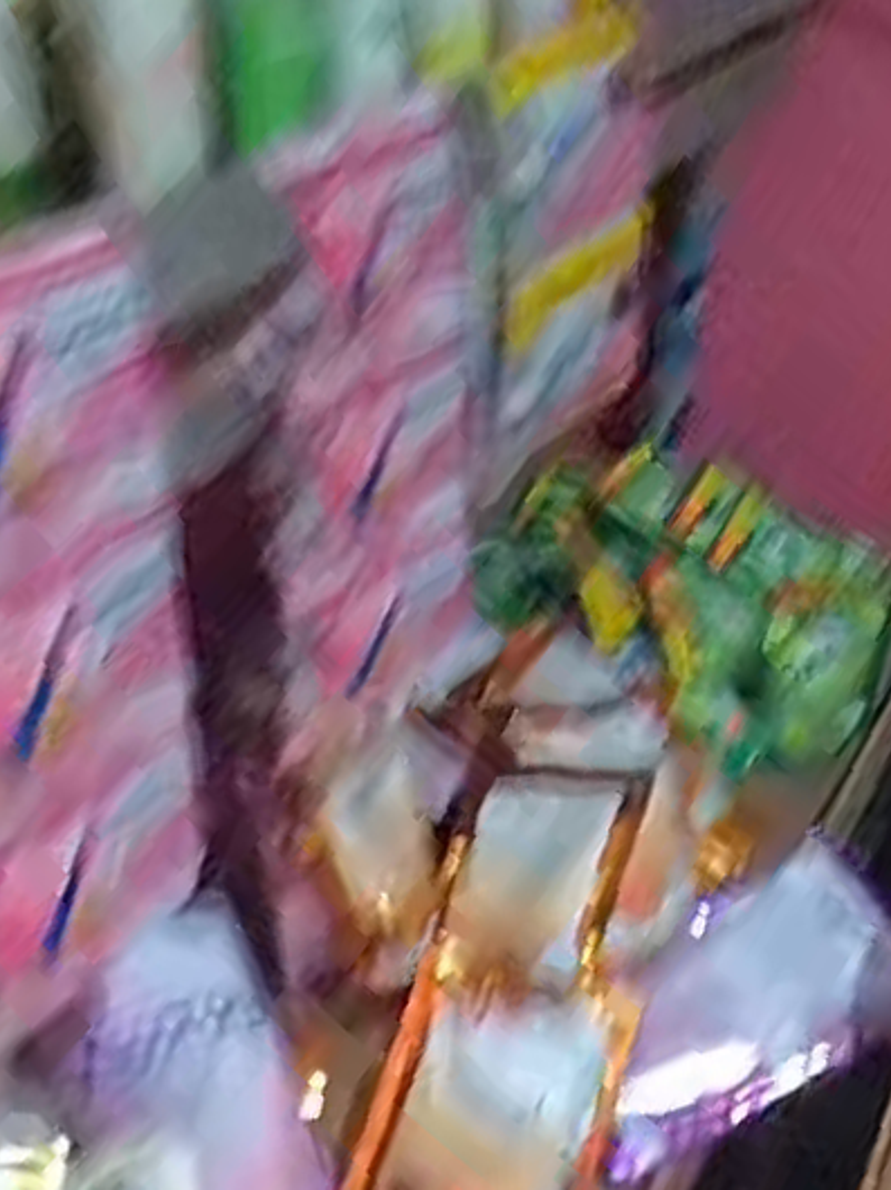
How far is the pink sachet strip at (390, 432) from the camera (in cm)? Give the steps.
Edge pixels: (382, 109), (366, 691)
True span ≈ 23.3 cm
Apparent span = √((382 - 366)² + (691 - 109)²) = 582 px
Focal length ≈ 1430 px
Depth = focal length × true span / apparent span = 1430 × 23.3 / 582 = 57.2 cm
